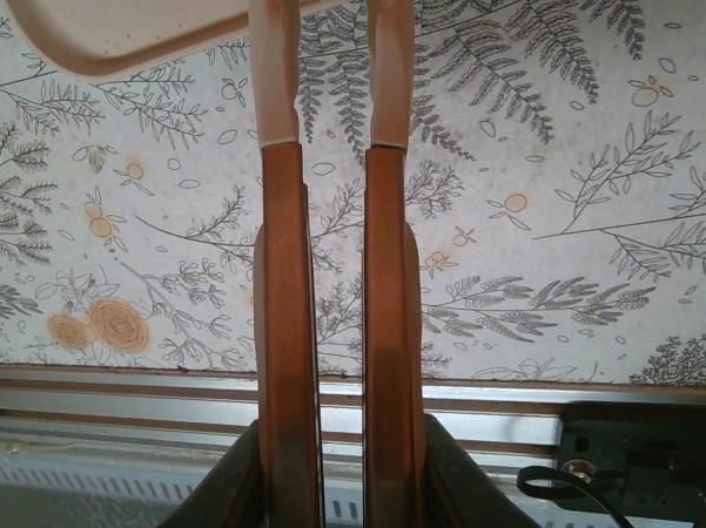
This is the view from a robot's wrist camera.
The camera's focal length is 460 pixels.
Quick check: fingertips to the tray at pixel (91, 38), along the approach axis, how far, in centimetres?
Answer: about 14.5 centimeters
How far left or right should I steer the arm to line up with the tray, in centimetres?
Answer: 10.4 centimeters to the left
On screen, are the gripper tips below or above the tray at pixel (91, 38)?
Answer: below
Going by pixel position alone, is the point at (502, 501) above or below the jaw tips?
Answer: below
